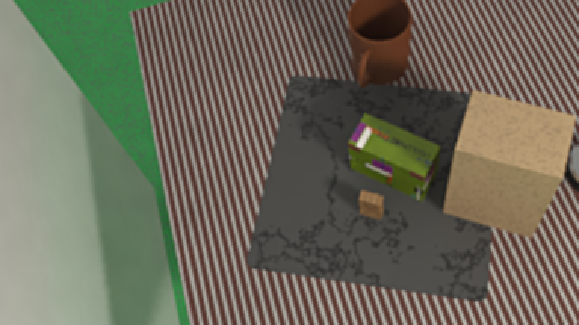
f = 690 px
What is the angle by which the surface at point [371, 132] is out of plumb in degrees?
90
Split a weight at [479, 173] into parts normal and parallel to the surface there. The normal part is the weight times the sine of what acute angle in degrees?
0
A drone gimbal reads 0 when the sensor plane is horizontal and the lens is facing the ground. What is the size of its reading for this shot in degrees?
27
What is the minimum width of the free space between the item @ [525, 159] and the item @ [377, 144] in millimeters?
25
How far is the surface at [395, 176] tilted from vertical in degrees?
0
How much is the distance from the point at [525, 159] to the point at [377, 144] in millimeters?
227
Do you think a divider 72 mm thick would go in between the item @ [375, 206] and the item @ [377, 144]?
No.
